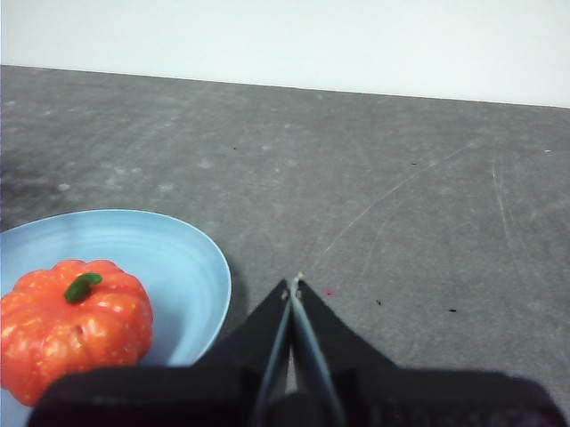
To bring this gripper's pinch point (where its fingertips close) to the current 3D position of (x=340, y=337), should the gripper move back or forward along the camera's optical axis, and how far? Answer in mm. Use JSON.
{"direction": "back", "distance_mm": 44}

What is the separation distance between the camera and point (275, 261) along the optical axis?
0.331 meters

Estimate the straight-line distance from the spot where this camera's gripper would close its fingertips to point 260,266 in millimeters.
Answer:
194

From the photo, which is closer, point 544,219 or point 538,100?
point 544,219

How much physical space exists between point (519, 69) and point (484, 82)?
0.057 meters

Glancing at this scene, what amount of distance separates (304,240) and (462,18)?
53.6 centimetres

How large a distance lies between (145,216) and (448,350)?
250 millimetres

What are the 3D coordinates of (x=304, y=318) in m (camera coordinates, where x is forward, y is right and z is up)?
(0.101, 0.003, -0.027)

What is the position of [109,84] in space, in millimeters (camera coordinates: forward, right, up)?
(714, -324, 227)

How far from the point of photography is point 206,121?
1.915 ft

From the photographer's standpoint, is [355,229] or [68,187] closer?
[355,229]

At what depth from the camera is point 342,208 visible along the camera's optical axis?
1.319ft

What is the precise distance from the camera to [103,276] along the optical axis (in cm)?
22.6

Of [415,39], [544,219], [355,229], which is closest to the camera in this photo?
[355,229]

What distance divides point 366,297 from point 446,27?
566 mm

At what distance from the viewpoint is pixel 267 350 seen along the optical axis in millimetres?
84

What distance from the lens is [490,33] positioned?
67.1 centimetres

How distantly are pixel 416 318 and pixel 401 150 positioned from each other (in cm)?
29.2

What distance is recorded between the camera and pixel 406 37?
69.0cm

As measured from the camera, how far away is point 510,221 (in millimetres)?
395

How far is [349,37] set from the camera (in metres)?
0.701

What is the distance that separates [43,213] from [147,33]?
19.39 inches

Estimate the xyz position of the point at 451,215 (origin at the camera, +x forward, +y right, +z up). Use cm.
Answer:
(39.9, 15.8, -0.3)

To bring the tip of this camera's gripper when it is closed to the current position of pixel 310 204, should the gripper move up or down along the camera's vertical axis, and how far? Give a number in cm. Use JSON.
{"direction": "up", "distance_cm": 3.4}

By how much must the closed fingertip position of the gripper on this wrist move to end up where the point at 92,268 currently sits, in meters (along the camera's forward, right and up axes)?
(0.098, -0.115, -0.006)

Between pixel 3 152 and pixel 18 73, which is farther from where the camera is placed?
pixel 18 73

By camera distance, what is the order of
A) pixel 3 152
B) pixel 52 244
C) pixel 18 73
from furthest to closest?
1. pixel 18 73
2. pixel 3 152
3. pixel 52 244
